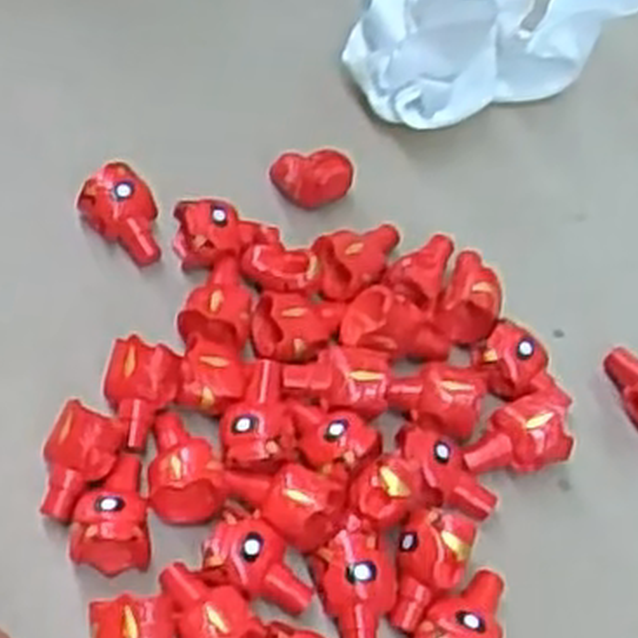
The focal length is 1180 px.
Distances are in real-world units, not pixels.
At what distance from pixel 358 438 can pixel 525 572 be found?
0.05 metres

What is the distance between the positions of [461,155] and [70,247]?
11.2 centimetres

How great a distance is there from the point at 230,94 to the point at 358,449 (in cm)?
12.2

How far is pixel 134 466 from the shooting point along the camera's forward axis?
263 millimetres

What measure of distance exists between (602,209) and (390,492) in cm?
11.9

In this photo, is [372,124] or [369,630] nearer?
[369,630]

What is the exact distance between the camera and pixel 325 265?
11.44 inches

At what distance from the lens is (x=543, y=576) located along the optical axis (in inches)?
10.57

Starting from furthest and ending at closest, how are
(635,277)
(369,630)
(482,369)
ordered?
1. (635,277)
2. (482,369)
3. (369,630)

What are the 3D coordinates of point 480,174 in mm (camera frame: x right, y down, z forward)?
(44, -40, 330)

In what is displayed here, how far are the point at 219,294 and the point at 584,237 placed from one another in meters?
0.11

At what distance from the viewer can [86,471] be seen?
0.25m

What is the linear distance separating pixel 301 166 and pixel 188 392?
0.232ft

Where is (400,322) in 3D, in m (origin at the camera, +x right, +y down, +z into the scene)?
(0.019, 0.001, 0.282)

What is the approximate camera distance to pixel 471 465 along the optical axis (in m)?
0.28

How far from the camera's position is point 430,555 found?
0.823ft

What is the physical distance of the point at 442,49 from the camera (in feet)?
1.05

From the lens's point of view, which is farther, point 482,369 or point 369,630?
point 482,369

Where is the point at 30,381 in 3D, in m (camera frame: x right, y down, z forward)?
(-0.068, 0.015, 0.274)

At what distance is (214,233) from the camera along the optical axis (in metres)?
0.29

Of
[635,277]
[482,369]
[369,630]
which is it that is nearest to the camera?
[369,630]

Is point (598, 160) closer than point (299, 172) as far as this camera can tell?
No

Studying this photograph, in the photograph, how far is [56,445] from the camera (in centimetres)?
25.7
